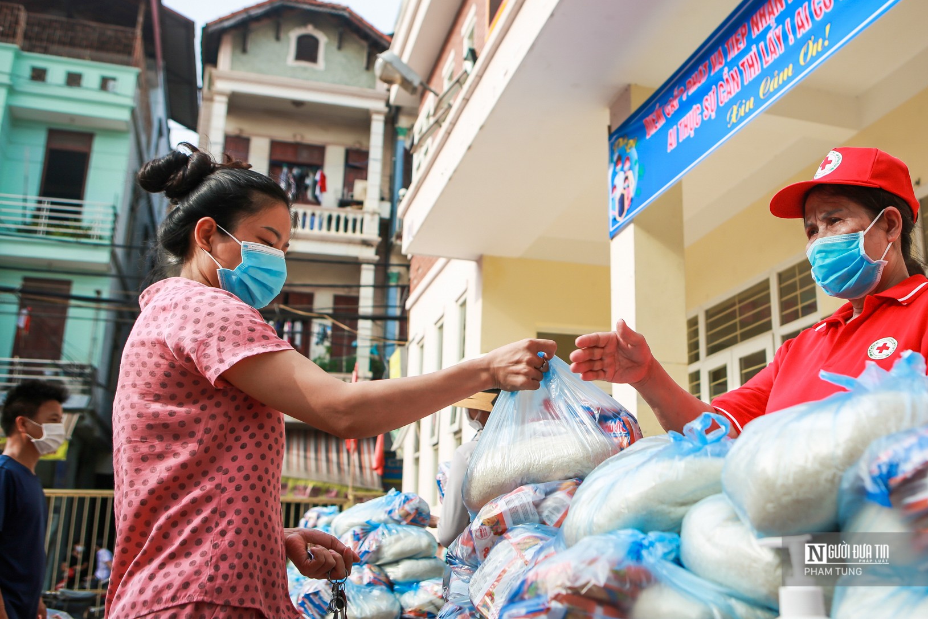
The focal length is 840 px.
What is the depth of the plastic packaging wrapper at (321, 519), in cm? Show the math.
Opposite edges: (298, 527), (339, 506)
Real size ≈ 36.6 cm
Size in the image = sqrt((339 - 298)^2 + (527 - 506)^2) = 46 px
Depth = focal length * real size / size in the image = 840 * 36.6 / 46 = 668.3 cm
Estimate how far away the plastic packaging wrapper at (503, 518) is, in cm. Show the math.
Opposite edges: (447, 550), (580, 481)
Real size ≈ 34.7 cm
Size in the image = sqrt((580 - 447)^2 + (550 - 481)^2) = 150 px
Depth = focal length * real size / size in the image = 840 * 34.7 / 150 = 194.3 cm
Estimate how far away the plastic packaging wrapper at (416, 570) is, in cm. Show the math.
Opposite edges: (382, 569), (445, 564)
Real size ≈ 40.0 cm
Size in the image = sqrt((445 - 382)^2 + (569 - 564)^2) = 63 px
Depth = focal length * real size / size in the image = 840 * 40.0 / 63 = 533.3 cm
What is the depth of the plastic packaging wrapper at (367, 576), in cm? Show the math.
Opposite edges: (347, 578), (391, 583)
Real size ≈ 27.7 cm
Size in the image = sqrt((391 - 347)^2 + (583 - 578)^2) = 44 px
Depth = focal length * real size / size in the image = 840 * 27.7 / 44 = 528.8 cm
